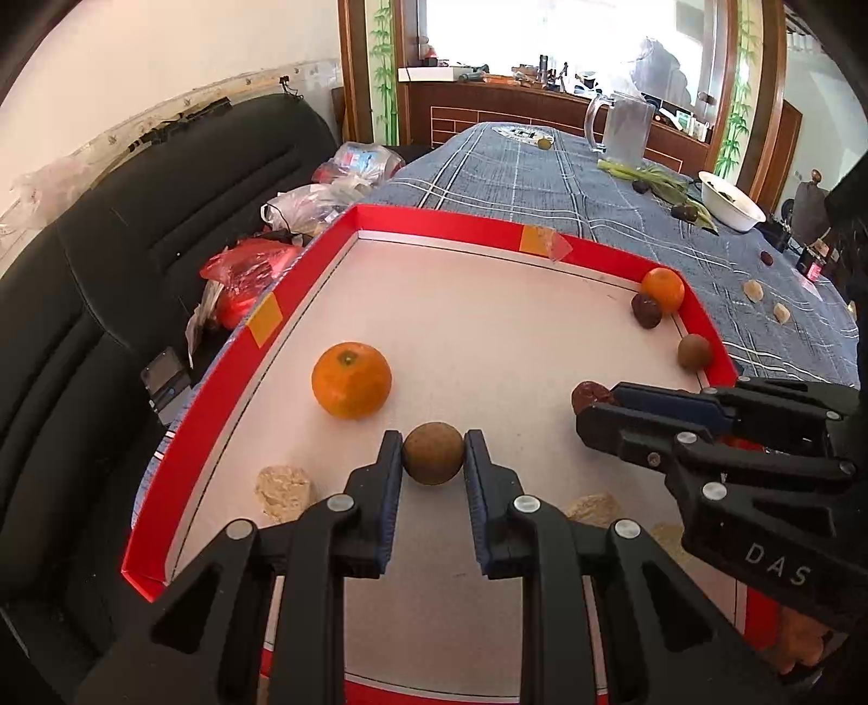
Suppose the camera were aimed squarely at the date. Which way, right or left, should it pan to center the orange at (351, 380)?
left
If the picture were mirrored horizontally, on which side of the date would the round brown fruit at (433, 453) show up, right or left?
right
